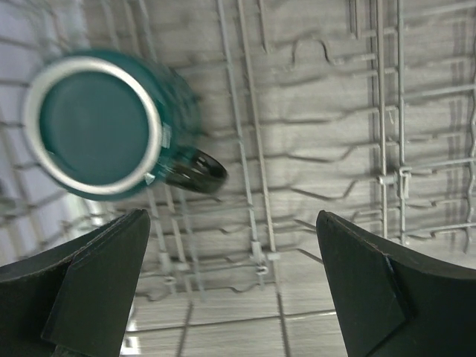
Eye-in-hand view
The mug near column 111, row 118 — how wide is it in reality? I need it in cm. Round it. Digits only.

7

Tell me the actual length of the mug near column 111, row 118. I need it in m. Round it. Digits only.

0.12

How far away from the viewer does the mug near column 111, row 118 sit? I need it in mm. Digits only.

149

